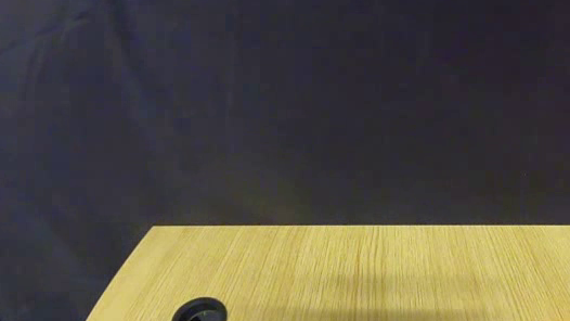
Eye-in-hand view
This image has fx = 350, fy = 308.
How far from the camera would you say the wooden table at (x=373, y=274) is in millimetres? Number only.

274

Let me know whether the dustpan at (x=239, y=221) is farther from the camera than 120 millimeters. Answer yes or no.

not found

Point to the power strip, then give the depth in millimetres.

not found

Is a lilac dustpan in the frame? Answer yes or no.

no

